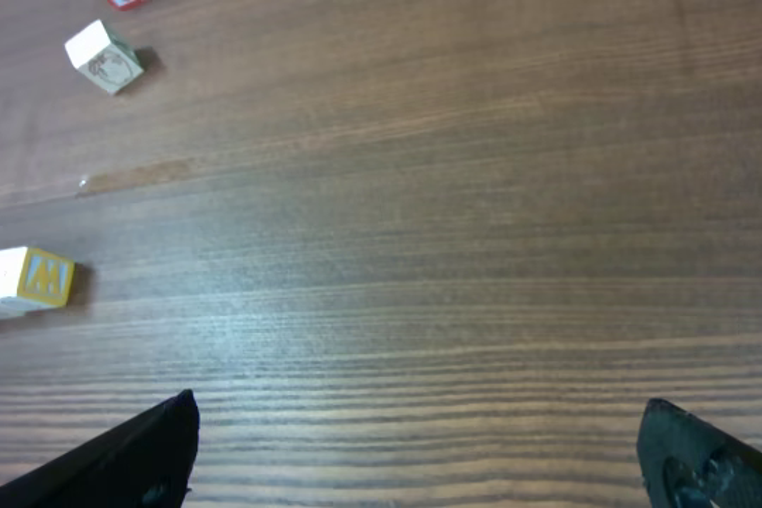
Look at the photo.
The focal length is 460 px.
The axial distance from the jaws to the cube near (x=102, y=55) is 26 centimetres.
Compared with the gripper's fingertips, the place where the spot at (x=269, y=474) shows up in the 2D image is lower.
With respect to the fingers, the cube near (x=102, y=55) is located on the left.
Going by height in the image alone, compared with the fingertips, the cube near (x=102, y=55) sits higher.
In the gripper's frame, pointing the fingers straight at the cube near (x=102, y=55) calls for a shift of 21 centimetres left and 7 centimetres up.
